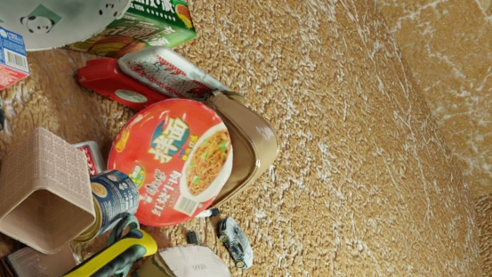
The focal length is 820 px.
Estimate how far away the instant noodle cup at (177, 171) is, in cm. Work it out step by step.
Endpoints: (169, 98), (169, 226)
Physical span ≈ 18.6 cm
Apparent span = 226 - 98 = 128 px
Depth = focal length · physical span / apparent span = 820 · 18.6 / 128 = 119.2 cm
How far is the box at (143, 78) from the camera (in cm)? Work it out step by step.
Endpoints: (76, 73), (229, 91)
Physical span ≈ 22.8 cm
Apparent span = √((229 - 76)² + (91 - 73)²) = 154 px
Depth = focal length · physical span / apparent span = 820 · 22.8 / 154 = 121.4 cm
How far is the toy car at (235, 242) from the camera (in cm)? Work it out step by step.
Endpoints: (221, 219), (251, 266)
Physical span ≈ 9.8 cm
Apparent span = √((251 - 221)² + (266 - 219)²) = 56 px
Depth = focal length · physical span / apparent span = 820 · 9.8 / 56 = 143.5 cm
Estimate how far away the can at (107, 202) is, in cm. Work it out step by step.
Endpoints: (108, 170), (89, 241)
Physical span ≈ 9.7 cm
Apparent span = √((108 - 89)² + (241 - 170)²) = 73 px
Depth = focal length · physical span / apparent span = 820 · 9.7 / 73 = 109.0 cm
